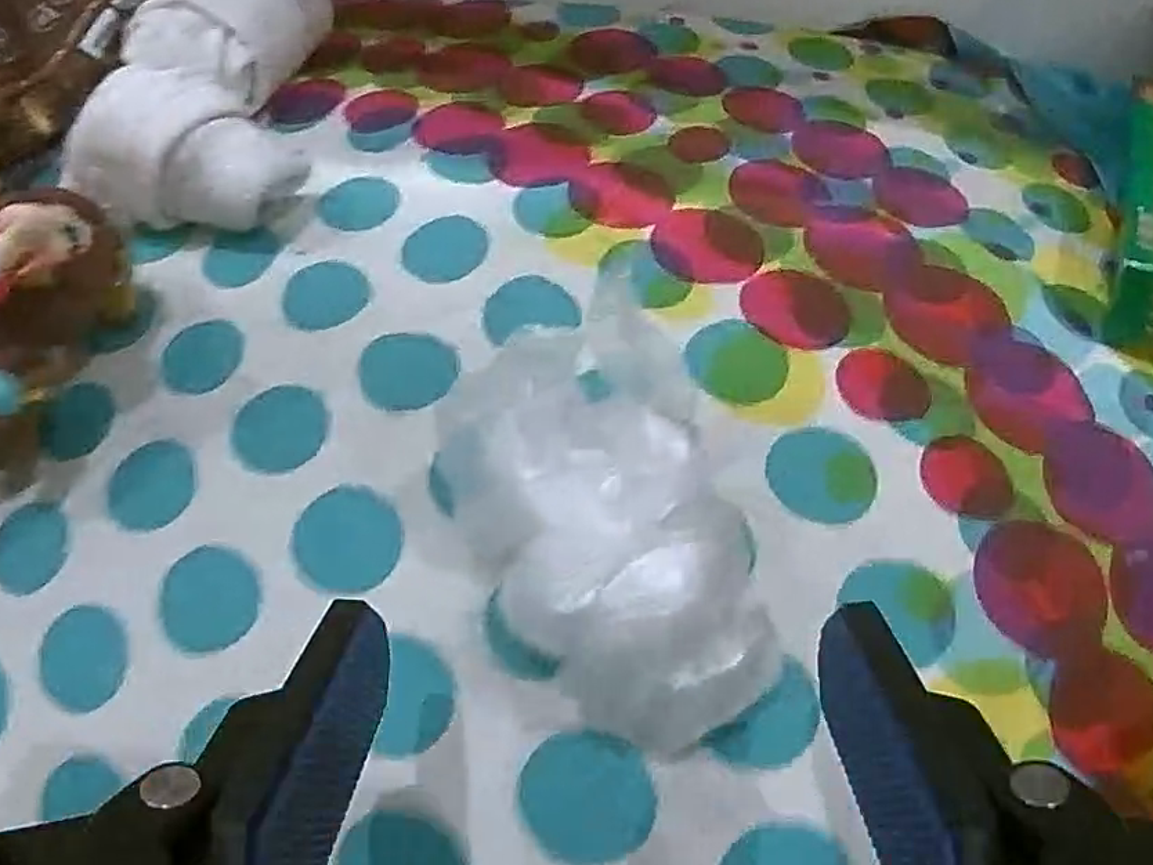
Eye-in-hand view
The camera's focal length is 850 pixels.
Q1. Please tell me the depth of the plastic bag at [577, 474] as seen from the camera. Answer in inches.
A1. 5.6

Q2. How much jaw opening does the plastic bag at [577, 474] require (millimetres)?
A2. 39

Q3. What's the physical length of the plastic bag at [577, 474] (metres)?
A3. 0.077

